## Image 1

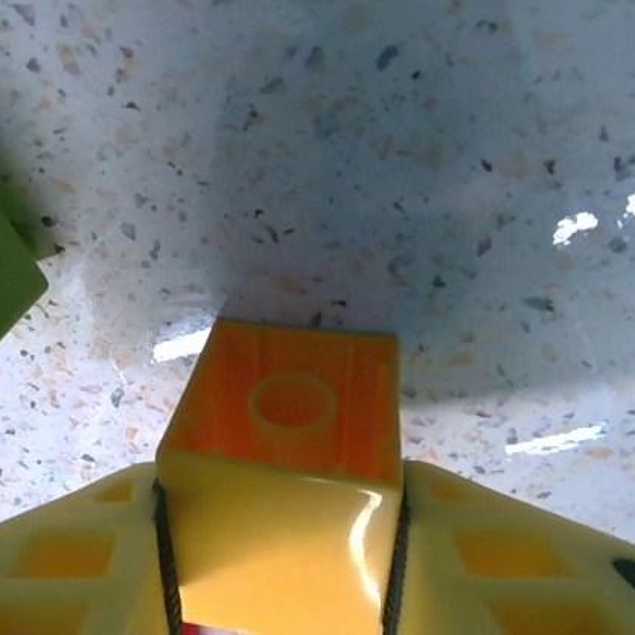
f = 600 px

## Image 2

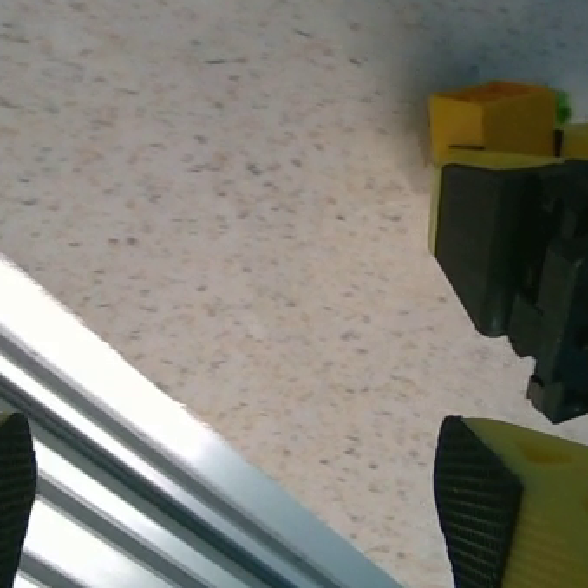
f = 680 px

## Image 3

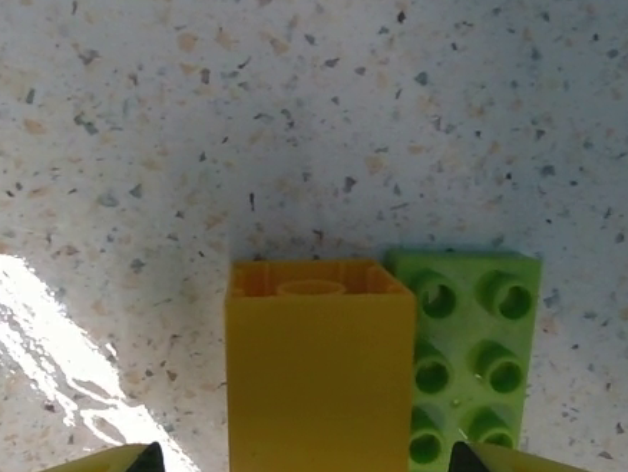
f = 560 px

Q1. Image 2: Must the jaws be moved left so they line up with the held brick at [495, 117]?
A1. Nope.

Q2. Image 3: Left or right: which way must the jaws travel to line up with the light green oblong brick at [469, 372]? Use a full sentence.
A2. Measured against the claw, the light green oblong brick at [469, 372] lies right.

